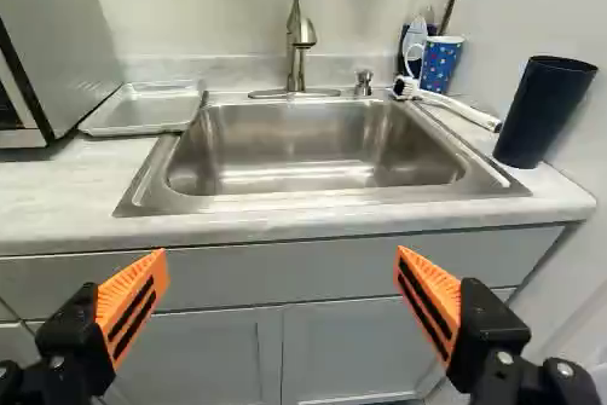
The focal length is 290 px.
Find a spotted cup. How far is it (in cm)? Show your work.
Pixel: (440, 64)
Edges: (423, 59), (456, 66)
Size in pixels = √((456 − 423)² + (66 − 59)²) = 34 px
Actual size ≈ 8.1 cm
Depth = focal length × actual size ÷ size in pixels = 290 × 8.1 ÷ 34 = 69.1 cm
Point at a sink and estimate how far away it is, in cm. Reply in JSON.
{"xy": [304, 142], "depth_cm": 81.6}
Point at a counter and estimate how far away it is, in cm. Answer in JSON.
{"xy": [13, 204], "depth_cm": 42.5}
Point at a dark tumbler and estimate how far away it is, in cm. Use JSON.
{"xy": [542, 111], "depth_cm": 43.3}
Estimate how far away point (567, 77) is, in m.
0.395
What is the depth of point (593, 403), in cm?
8.5
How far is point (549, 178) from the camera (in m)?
0.468
